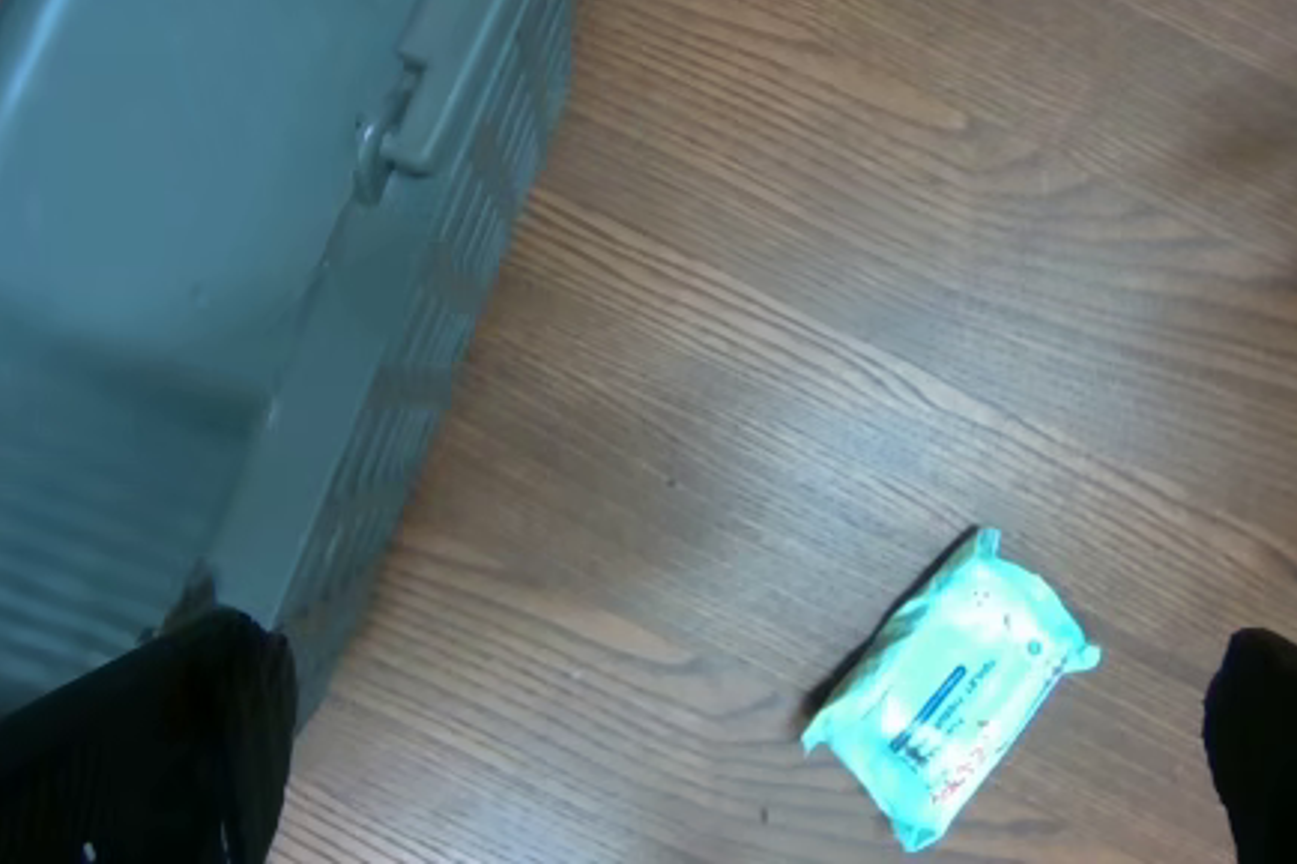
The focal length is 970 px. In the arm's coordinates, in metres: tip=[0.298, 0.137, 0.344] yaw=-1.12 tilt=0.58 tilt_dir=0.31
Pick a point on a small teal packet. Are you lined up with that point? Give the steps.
Small teal packet: at (927, 713)
Where the gripper would land: (670, 493)
Error right in the image ≈ 0.112 m
Error up in the image ≈ -0.092 m
Image right, in the arm's axes = (cos(yaw), sin(yaw)) = (cos(-1.12), sin(-1.12)) = (0.436, -0.900)
Image up, in the arm's axes = (-sin(yaw), cos(yaw)) = (0.900, 0.436)
Move = error right · image right + error up · image up = 0.112 · (0.436, -0.900) + (-0.092) · (0.900, 0.436) = (-0.034, -0.141) m
New position = tip + move = (0.298, 0.137) + (-0.034, -0.141) = (0.264, -0.004) m
Distance to move = √((-0.034)² + (-0.141)²) = 0.145 m
Lined up (within 0.02 m)? 0.145 ≥ 0.02, so no
